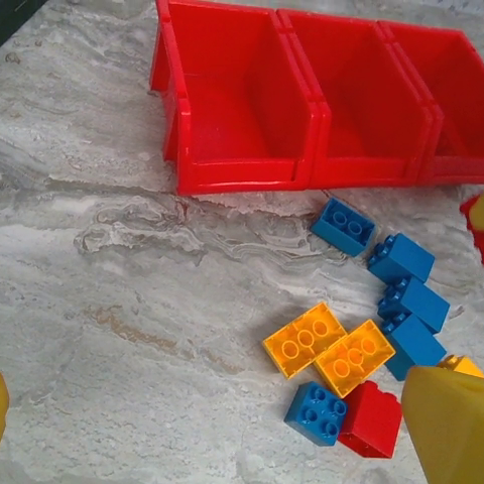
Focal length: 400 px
Lining the jaws up with the studs-up blue brick at pixel [317, 412] requires a translation of 0.08 m to the right and 0.15 m down.
Lining the jaws up with the long red plastic tray at pixel [285, 100] requires a translation of 0.08 m to the right and 0.03 m up.
Lining my fingers up with the blue lego at pixel [399, 257] takes a sideways move of 0.17 m to the right.
Along the tool axis, the studs-up blue brick at pixel [317, 412] sits beyond the tool tip by 0.13 m.
